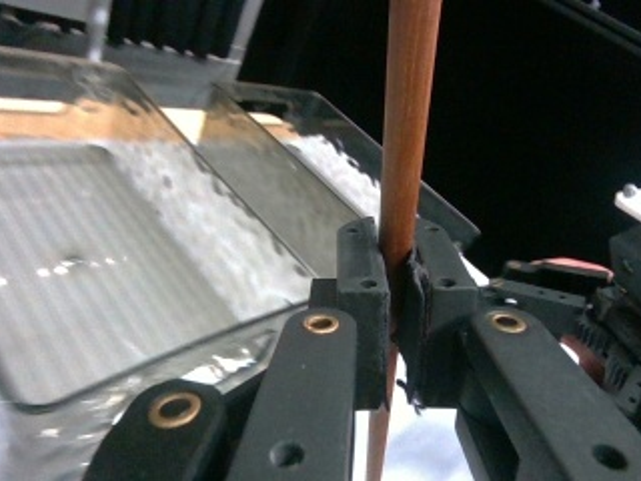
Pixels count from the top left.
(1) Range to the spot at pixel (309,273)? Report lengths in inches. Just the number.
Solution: 10
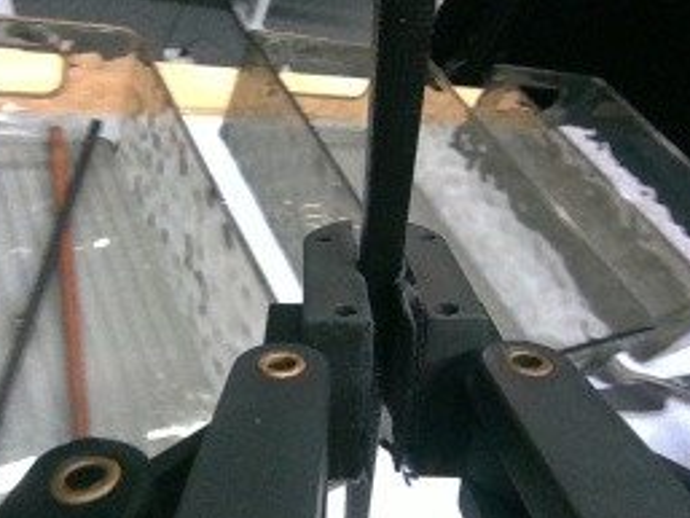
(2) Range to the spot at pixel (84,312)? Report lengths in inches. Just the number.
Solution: 11
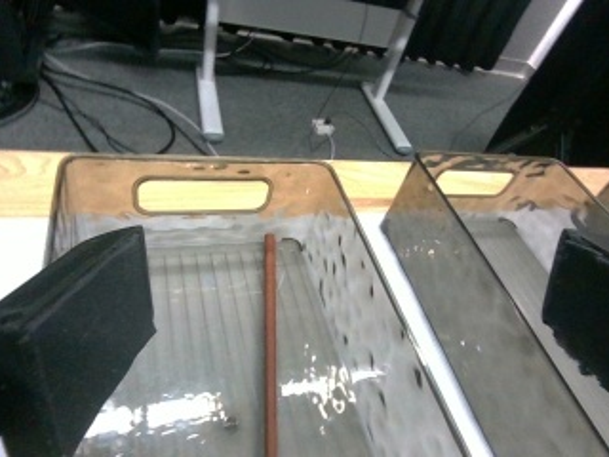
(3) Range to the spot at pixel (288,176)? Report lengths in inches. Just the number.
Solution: 10
